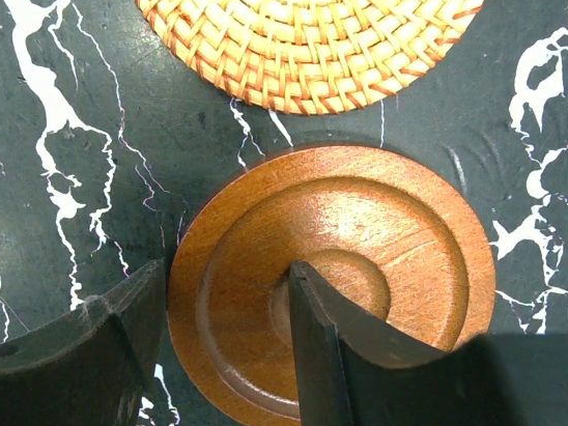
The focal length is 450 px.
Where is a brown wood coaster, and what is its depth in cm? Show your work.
Location: (340, 207)
Edge pixels: (180, 358), (461, 196)
Apparent size = √((461 − 180)² + (358 − 196)²) = 324 px
Physical size ≈ 10.6 cm
Distance from the camera = focal length × physical size ÷ apparent size = 450 × 10.6 ÷ 324 = 14.7 cm
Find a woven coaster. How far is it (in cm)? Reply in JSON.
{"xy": [310, 37], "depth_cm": 12.7}
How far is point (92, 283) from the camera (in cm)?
15.6
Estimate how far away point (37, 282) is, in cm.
15.5
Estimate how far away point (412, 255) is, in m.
0.15
